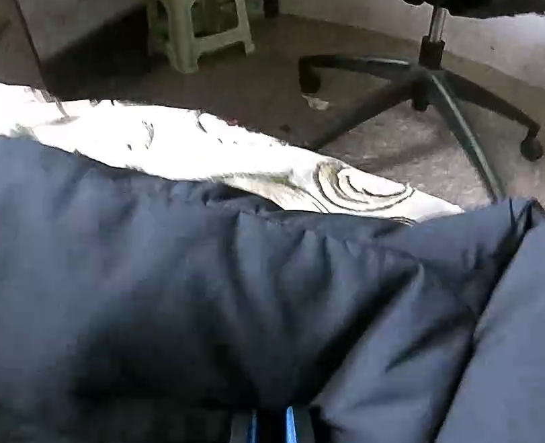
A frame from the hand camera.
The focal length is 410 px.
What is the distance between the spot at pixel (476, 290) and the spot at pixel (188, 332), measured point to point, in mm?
84 millimetres
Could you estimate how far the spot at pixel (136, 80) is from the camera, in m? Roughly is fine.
1.21 metres
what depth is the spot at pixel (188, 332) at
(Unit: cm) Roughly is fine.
10 centimetres
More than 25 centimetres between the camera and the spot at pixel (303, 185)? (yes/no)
no
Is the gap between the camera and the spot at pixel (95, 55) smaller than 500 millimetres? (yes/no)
no
